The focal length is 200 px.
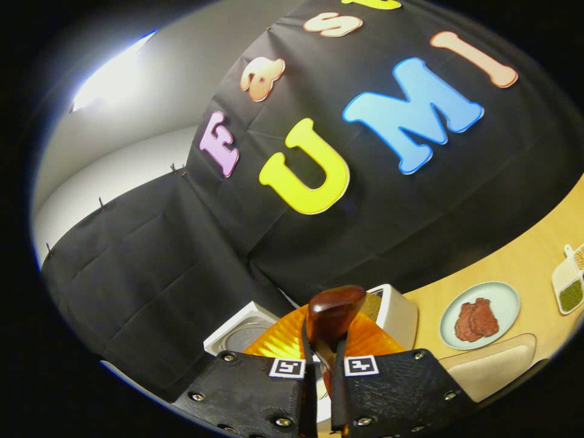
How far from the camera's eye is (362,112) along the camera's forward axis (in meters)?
0.445

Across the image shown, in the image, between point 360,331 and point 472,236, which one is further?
point 472,236

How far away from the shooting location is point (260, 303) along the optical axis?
0.864 m

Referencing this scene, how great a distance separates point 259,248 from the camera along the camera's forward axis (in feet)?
2.898

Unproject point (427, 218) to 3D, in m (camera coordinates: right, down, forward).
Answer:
(0.384, -0.003, 0.463)

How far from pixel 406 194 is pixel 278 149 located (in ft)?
1.467

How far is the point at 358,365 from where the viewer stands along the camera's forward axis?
0.054 m

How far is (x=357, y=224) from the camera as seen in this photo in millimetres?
593

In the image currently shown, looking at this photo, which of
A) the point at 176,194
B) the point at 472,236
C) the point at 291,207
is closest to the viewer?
the point at 472,236

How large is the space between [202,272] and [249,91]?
0.998m

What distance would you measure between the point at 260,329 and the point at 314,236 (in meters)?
0.419

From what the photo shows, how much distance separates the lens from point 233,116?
70.8 cm

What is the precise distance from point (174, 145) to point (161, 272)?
1813mm

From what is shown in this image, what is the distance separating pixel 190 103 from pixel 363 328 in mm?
2510

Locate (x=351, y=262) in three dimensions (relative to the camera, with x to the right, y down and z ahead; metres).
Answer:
(0.209, 0.178, 0.661)

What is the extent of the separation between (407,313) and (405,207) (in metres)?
0.336

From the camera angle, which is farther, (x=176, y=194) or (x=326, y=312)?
(x=176, y=194)

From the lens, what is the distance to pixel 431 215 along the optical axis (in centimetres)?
45.2

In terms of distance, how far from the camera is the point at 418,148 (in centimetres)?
40.4

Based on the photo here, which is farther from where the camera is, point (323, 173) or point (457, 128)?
point (323, 173)

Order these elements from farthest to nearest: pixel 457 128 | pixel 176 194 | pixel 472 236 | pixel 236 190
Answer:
pixel 176 194 → pixel 236 190 → pixel 472 236 → pixel 457 128

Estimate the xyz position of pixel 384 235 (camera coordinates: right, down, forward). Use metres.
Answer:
(0.286, 0.057, 0.557)

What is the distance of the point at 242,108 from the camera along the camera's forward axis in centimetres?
66.6
